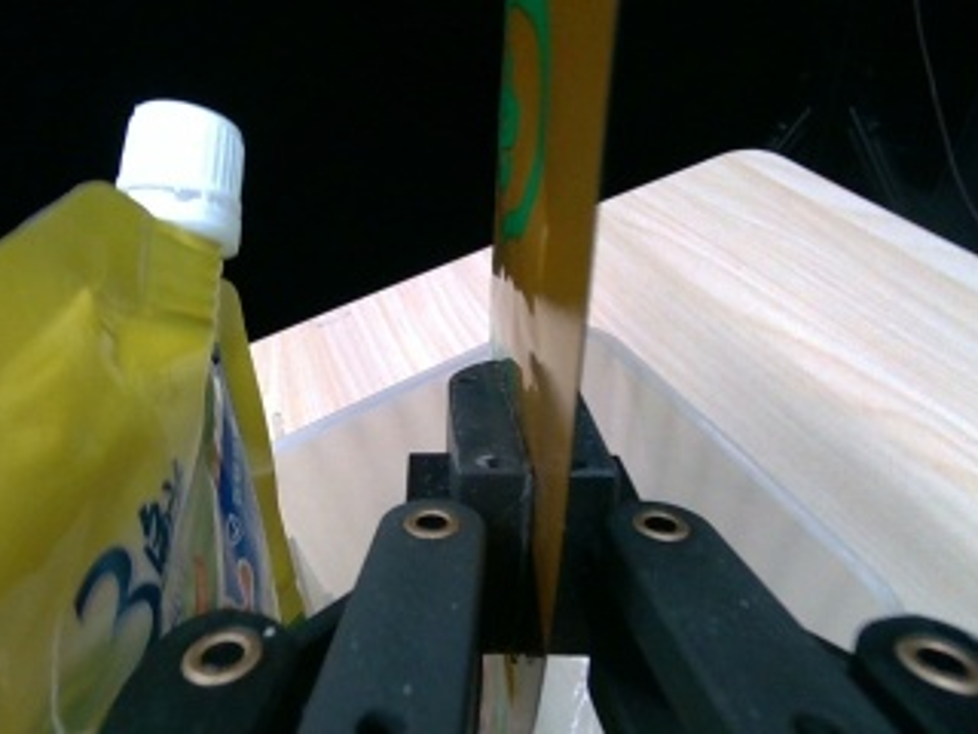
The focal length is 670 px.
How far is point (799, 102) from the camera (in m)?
1.210
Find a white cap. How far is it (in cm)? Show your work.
Location: (181, 166)
Edge pixels: (117, 175), (242, 182)
Span in the image = sqrt((242 - 117)^2 + (182 - 175)^2) = 125 px
True span ≈ 2.0 cm
Depth = focal length * true span / span in the image = 670 * 2.0 / 125 = 10.7 cm
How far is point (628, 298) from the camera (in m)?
0.354
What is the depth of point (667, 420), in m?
0.188
